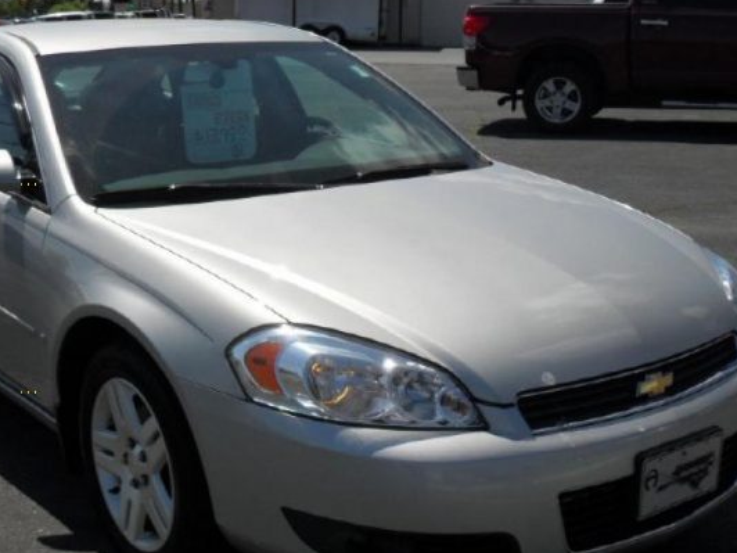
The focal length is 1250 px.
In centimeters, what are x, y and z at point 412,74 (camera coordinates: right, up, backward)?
(96, 448, -2811)

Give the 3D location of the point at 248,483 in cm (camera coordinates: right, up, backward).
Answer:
(-29, -50, -304)

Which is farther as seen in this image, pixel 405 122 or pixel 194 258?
pixel 405 122

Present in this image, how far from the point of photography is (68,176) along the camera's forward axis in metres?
3.94

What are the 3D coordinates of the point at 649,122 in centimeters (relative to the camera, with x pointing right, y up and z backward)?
(346, 189, -1581)

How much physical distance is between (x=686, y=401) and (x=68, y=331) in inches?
69.5

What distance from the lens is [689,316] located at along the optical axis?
341 cm

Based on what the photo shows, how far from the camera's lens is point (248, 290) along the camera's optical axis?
3201 mm

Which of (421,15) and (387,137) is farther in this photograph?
(421,15)

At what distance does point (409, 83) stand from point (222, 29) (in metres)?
19.7

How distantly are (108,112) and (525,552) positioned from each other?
2111mm

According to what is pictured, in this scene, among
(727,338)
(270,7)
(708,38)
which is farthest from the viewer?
(270,7)

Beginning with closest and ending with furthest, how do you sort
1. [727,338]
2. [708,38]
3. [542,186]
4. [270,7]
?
[727,338]
[542,186]
[708,38]
[270,7]

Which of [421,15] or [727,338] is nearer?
[727,338]

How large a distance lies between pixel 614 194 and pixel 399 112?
18.7ft

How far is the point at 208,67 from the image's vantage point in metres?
4.50

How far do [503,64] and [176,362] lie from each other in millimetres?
11740

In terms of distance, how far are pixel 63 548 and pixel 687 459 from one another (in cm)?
185

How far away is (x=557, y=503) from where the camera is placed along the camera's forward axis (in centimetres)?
295

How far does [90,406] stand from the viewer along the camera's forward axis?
3640 millimetres

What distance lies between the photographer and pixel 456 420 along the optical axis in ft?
9.72

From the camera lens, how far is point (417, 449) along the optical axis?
2.90m

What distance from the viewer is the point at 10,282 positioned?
4.05 metres
